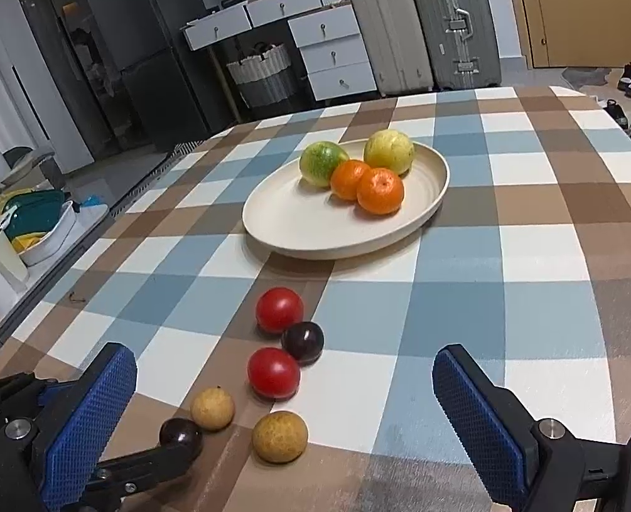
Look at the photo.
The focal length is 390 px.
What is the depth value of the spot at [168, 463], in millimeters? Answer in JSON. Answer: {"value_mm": 157}
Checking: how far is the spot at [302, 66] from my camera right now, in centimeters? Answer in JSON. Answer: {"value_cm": 225.3}
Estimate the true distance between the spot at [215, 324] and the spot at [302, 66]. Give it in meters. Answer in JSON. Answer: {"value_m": 2.329}
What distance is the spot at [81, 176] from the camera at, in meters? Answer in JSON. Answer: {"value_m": 3.389}
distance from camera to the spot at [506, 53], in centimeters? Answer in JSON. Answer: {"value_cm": 230.5}
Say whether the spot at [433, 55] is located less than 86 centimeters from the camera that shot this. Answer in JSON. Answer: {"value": false}
